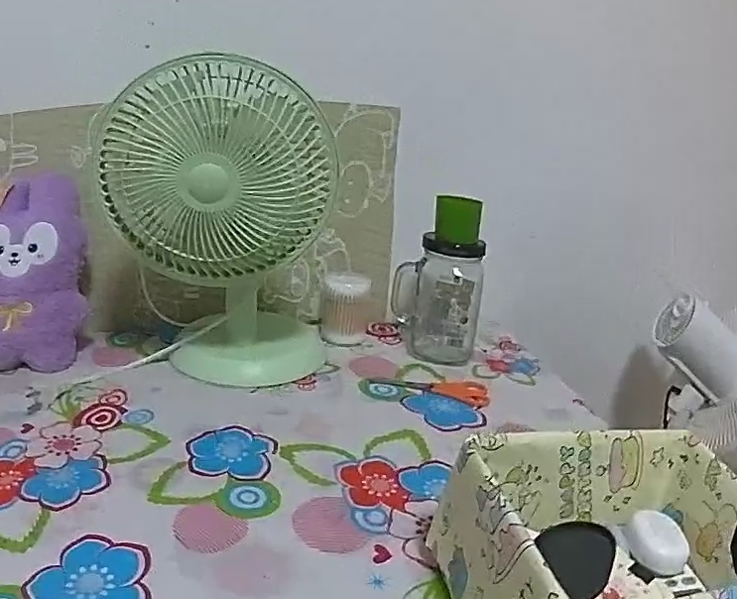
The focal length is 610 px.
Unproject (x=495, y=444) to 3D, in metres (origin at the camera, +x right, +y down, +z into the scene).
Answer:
(0.078, 0.083, 0.354)

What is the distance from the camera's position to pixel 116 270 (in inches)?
27.16

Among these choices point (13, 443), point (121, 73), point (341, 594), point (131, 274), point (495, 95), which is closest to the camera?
point (341, 594)

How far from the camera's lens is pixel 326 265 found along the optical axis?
2.529 ft

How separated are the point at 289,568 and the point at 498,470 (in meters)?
0.15

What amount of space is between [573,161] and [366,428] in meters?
0.52

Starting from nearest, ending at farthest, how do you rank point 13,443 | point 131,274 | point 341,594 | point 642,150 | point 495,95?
point 341,594 → point 13,443 → point 131,274 → point 495,95 → point 642,150

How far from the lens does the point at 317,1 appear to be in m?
0.67

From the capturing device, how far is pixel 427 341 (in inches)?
27.32

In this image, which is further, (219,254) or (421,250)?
(421,250)

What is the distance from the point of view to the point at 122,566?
0.34 meters

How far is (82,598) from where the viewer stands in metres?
0.30

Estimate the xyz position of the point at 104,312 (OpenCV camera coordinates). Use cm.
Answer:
(-32.0, 0.9, 70.1)

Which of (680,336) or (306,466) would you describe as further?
(680,336)

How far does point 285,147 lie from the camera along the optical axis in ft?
1.62

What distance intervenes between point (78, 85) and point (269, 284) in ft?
1.11

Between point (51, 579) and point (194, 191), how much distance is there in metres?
0.32

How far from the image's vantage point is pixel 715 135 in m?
0.88

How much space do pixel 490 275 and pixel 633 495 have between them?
479mm

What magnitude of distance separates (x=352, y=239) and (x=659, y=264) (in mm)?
517

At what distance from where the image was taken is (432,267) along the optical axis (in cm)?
67.6

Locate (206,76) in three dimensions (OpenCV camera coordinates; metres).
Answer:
(-0.123, -0.190, 0.474)

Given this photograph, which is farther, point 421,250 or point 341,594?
point 421,250
